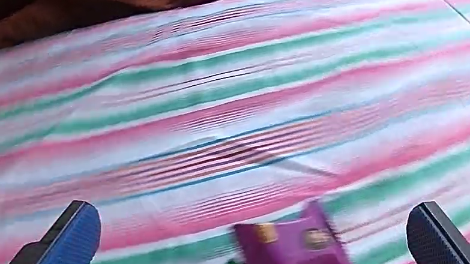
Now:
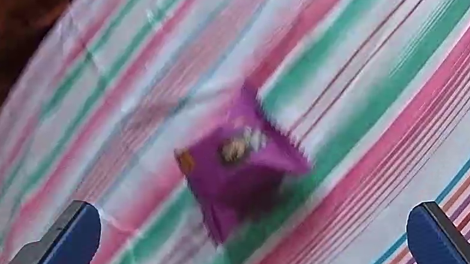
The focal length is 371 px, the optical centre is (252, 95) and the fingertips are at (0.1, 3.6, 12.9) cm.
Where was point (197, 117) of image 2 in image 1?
[284, 178]
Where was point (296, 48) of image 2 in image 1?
[384, 173]
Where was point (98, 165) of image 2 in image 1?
[160, 160]
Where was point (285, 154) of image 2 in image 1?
[343, 245]
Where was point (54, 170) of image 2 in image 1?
[100, 134]
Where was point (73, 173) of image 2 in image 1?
[125, 150]
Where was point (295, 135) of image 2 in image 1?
[359, 231]
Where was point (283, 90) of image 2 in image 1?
[363, 196]
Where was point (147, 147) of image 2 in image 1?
[225, 174]
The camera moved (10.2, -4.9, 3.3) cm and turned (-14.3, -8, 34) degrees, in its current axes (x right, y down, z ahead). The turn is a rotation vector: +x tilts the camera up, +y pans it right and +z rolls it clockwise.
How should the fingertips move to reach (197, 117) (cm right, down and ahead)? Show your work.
Match in image 1: (284, 178)
Lens distortion: small
Without the rotation = (284, 178) rotated by (14.3, 8, -34) degrees = (348, 43)
Disparity in x = 348 − 197 = 151 px
Pixels from centre = 348 − 252 = 96 px
Depth = (focal length × move right − pixels from centre × move ahead) ÷ disparity = (371 × 10.2 − 96 × 3.3) ÷ 151 = (3784.2 − 316.8) ÷ 151 = 3467.4 ÷ 151 = 23.0 cm
Right of the camera = (x − centre x) × depth ÷ focal length = (197 − 252) × 23.0 ÷ 371 = -3.4 cm
Down from the camera = (y − centre y) × depth ÷ focal length = (117 − 95) × 23.0 ÷ 371 = 1.4 cm
From the fingertips = (right, down, depth) − fingertips = (-3.4, 1.4, 23.0) − (0.1, 3.6, 12.9) = (-3.5, -2.2, 10.1) cm
Would closing now pinch that exact spot? no
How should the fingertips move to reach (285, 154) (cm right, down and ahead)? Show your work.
Match in image 1: (343, 245)
Lens distortion: too large to triangulate
Estimated depth ≈ 16.7 cm
Right of the camera = (x − centre x) × depth ÷ focal length = (285 − 252) × 16.7 ÷ 371 = 1.5 cm
Down from the camera = (y − centre y) × depth ÷ focal length = (154 − 95) × 16.7 ÷ 371 = 2.7 cm
From the fingertips = (right, down, depth) − fingertips = (1.5, 2.7, 16.7) − (0.1, 3.6, 12.9) = (1.4, -0.9, 3.8) cm
Would closing now pinch that exact spot? no
